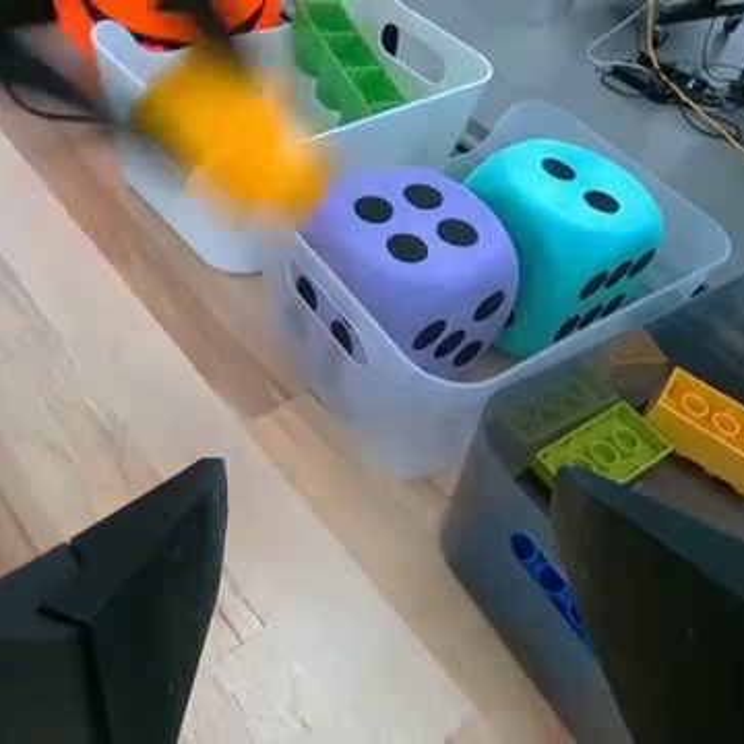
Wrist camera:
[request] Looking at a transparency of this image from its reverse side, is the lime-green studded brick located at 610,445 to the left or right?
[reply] Left
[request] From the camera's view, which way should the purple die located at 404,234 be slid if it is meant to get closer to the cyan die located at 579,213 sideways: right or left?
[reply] Right
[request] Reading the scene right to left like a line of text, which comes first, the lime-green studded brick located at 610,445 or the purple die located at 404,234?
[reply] The lime-green studded brick
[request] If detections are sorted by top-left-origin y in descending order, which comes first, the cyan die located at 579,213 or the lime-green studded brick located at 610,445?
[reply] The lime-green studded brick
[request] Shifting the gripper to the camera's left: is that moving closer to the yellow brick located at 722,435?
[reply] No
